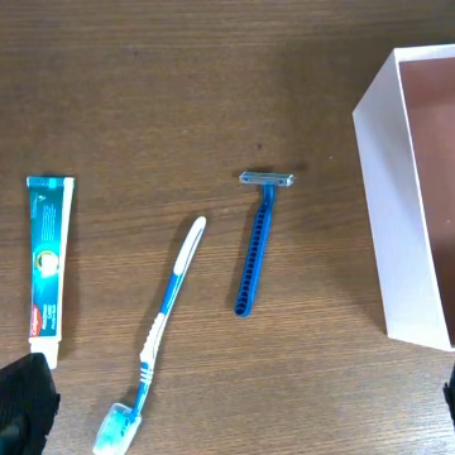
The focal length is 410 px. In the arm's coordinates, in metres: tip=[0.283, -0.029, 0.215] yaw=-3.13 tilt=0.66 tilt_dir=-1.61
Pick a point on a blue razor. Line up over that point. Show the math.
Blue razor: at (272, 181)
Going straight down, the gripper lands at: (242, 330)
Offset right in the image: about 0.021 m
Offset up in the image: about 0.116 m
Image right, in the arm's axes = (cos(yaw), sin(yaw)) = (cos(-3.13), sin(-3.13)) = (-1.000, -0.012)
Image up, in the arm's axes = (-sin(yaw), cos(yaw)) = (0.012, -1.000)
Move = offset right * image right + offset up * image up = 0.021 * (-1.000, -0.012) + 0.116 * (0.012, -1.000) = (-0.020, -0.116) m
New position = tip + move = (0.283, -0.029) + (-0.020, -0.116) = (0.263, -0.145) m
Distance to move = sqrt((-0.020)^2 + (-0.116)^2) = 0.118 m
Already lined up (within 0.02 m)? 0.118 >= 0.02, so no
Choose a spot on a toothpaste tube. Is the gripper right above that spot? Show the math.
Toothpaste tube: at (49, 188)
Going straight down, the gripper lands at: (242, 330)
Offset right in the image: about -0.152 m
Offset up in the image: about 0.107 m
Image right, in the arm's axes = (cos(yaw), sin(yaw)) = (cos(-3.13), sin(-3.13)) = (-1.000, -0.012)
Image up, in the arm's axes = (-sin(yaw), cos(yaw)) = (0.012, -1.000)
Move = offset right * image right + offset up * image up = -0.152 * (-1.000, -0.012) + 0.107 * (0.012, -1.000) = (0.153, -0.105) m
New position = tip + move = (0.283, -0.029) + (0.153, -0.105) = (0.436, -0.134) m
Distance to move = sqrt(0.153^2 + (-0.105)^2) = 0.186 m
Lined up (within 0.02 m)? 0.186 >= 0.02, so no
